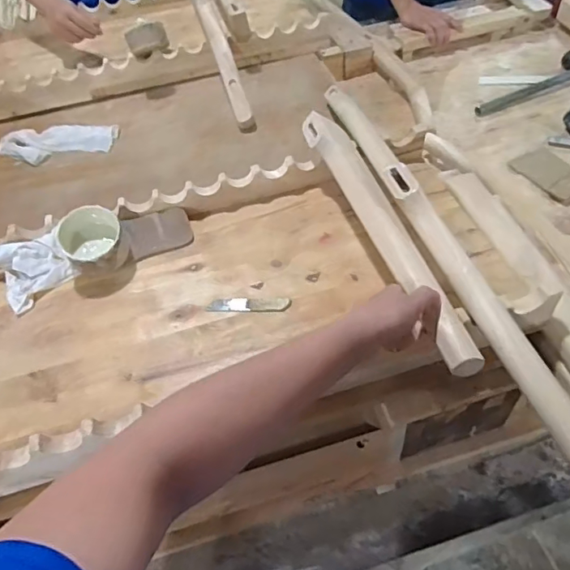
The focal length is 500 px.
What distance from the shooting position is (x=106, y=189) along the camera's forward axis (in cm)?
83.1

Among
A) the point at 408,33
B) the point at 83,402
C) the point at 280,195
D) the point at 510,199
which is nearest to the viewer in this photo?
the point at 83,402

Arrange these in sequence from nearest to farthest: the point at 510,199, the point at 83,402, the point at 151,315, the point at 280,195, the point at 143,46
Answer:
the point at 83,402, the point at 151,315, the point at 280,195, the point at 510,199, the point at 143,46

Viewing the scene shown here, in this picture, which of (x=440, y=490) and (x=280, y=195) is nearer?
(x=440, y=490)

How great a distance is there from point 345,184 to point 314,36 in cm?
55.9

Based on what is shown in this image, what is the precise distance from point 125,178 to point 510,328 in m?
0.649

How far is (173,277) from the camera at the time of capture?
0.671 metres

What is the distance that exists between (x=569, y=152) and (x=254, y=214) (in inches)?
27.19

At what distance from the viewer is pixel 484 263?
2.143 ft

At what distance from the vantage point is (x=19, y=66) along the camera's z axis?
3.659 ft

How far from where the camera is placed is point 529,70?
121.0 centimetres

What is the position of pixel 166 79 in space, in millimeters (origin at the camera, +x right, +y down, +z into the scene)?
(-248, -431, 1047)

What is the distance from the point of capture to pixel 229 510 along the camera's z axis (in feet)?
2.082

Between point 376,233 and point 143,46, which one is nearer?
point 376,233

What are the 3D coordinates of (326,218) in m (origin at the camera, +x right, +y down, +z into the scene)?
(0.059, -0.096, 0.718)

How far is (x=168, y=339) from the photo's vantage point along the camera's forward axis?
61.2 centimetres

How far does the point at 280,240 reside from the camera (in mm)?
699

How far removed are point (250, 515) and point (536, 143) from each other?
91.6 cm

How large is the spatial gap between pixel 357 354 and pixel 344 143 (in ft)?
1.189

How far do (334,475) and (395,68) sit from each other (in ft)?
3.228

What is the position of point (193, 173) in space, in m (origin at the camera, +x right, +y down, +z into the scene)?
(-0.157, -0.193, 0.864)

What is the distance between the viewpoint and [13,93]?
97.8cm
